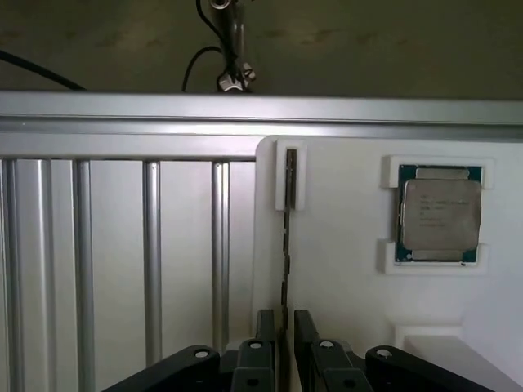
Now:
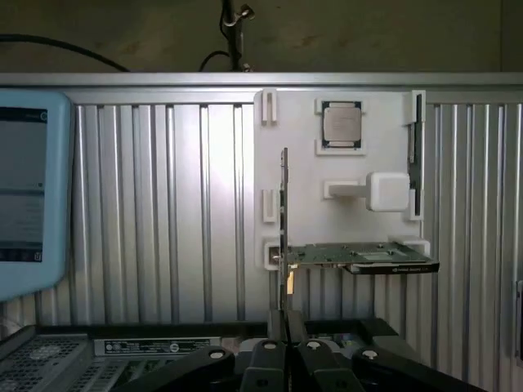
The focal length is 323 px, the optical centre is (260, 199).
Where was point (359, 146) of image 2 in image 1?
[472, 260]
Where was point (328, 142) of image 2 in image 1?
[408, 252]
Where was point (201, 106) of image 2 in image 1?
[149, 164]
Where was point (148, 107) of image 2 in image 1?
[39, 165]
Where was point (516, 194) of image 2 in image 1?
out of view
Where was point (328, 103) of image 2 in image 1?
[412, 169]
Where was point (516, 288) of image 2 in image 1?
out of view
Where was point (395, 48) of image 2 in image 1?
[424, 47]
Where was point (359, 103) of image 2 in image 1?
[477, 170]
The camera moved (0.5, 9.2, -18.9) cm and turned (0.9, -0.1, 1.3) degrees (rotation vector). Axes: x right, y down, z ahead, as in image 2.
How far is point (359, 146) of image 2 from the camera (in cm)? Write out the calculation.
Same point in image 1: (472, 260)
Lens distortion: small
Without the rotation = (472, 260) rotated by (-0.9, 0.1, -1.3) degrees = (475, 260)
Disparity in x = 475 − 359 = 116 px
Pixels from centre = 475 − 260 = 215 px
Depth = (focal length × move right − pixels from centre × move ahead) / disparity = (323 × 0.5 − 215 × (-18.9)) / 116 = (161.5 − (-4063.5)) / 116 = 4225 / 116 = 36.4 cm
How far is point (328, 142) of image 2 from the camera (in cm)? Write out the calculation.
Same point in image 1: (408, 252)
Lens distortion: small
Without the rotation = (408, 252) rotated by (-0.9, 0.1, -1.3) degrees = (410, 254)
Disparity in y = 254 − 142 = 112 px
Pixels from centre = 254 − 199 = 55 px
Depth = (focal length × move down − pixels from centre × move ahead) / disparity = (323 × 9.2 − 55 × (-18.9)) / 112 = (2971.6 − (-1039.5)) / 112 = 4011.1 / 112 = 35.8 cm
